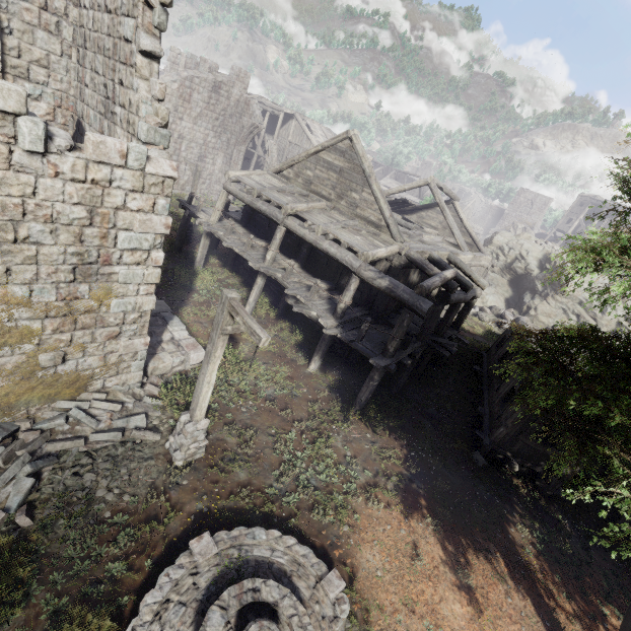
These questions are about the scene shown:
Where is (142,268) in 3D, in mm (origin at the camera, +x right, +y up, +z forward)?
(-4031, 1107, 7539)

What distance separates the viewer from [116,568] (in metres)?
6.05

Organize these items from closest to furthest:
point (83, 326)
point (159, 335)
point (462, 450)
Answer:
point (83, 326)
point (159, 335)
point (462, 450)

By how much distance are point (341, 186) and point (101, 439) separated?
12.8 metres

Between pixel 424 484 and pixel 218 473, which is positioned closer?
pixel 218 473

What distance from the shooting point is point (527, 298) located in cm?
2764

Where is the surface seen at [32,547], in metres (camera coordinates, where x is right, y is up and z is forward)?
(-5.17, -4.23, 5.94)

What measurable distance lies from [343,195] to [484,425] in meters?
11.3

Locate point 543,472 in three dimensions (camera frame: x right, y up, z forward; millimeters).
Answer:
(8017, -5503, 11510)

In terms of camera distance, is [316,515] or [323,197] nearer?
[316,515]

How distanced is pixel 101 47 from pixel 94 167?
4200 mm

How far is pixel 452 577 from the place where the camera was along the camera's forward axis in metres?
7.96

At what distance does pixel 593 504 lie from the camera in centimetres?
1184

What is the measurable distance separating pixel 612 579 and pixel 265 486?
10.3 metres

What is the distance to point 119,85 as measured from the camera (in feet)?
23.8

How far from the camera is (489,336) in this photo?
77.7 feet

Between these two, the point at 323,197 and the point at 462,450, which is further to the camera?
the point at 323,197

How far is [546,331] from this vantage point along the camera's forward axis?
340 inches

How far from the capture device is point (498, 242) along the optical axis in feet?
106

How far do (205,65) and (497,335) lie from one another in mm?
35026

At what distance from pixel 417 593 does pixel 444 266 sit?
1137 cm

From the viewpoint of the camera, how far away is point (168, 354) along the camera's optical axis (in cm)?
1052

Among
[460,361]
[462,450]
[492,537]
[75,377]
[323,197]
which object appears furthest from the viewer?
[460,361]
